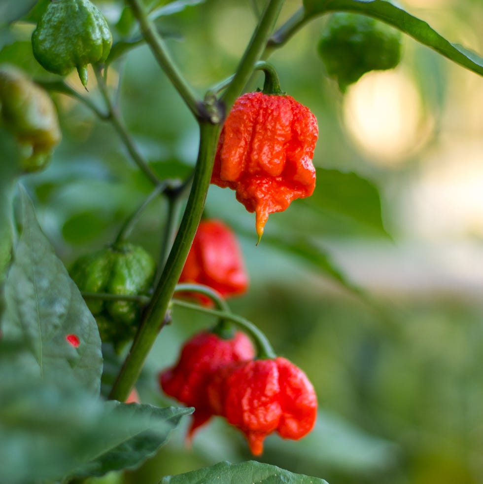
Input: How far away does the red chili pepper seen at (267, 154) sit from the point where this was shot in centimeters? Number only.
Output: 38.6
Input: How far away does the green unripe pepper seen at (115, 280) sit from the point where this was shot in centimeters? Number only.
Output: 43.0
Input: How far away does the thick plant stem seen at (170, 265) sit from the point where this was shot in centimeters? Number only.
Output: 38.0
